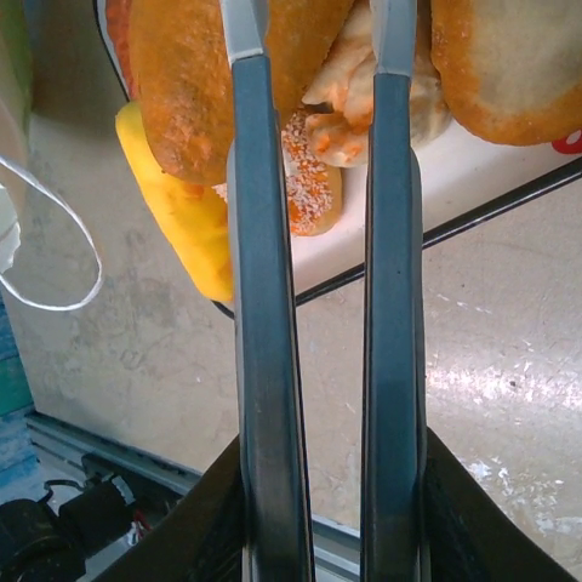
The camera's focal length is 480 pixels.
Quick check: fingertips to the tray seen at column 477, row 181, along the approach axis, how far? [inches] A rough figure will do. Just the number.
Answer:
5
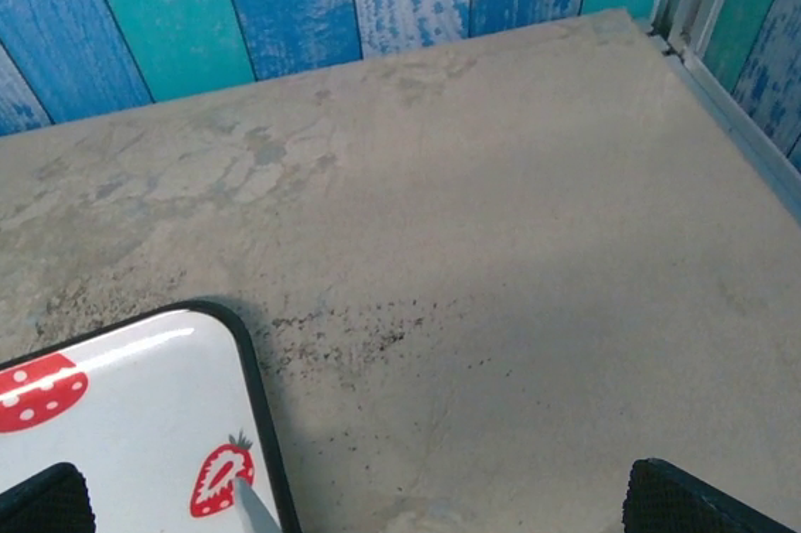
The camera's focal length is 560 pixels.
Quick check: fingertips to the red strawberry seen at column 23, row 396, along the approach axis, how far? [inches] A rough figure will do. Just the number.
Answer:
7
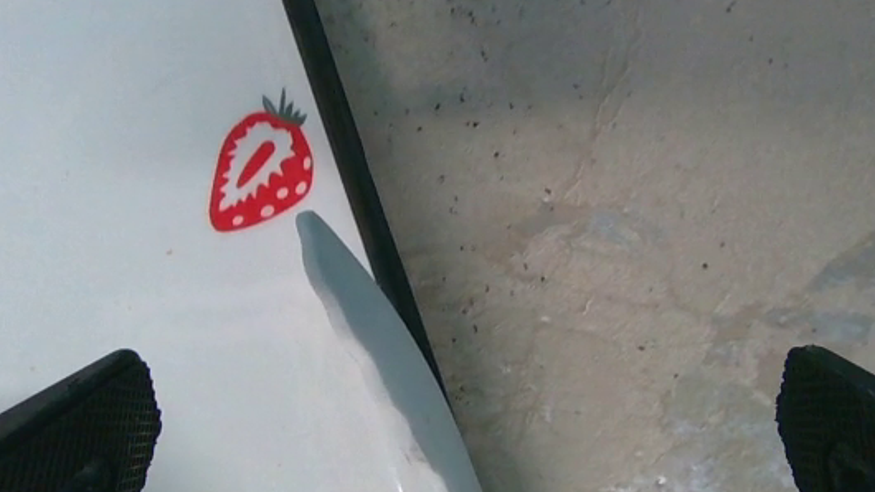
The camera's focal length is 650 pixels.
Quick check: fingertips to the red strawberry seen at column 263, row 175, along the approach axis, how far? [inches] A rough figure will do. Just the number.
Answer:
4
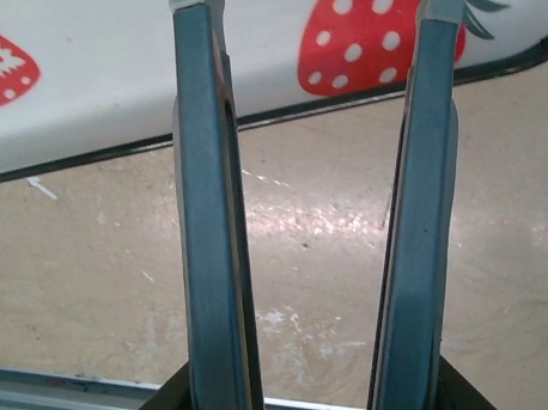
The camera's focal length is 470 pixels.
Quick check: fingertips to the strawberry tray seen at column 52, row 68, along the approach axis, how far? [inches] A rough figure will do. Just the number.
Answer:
7
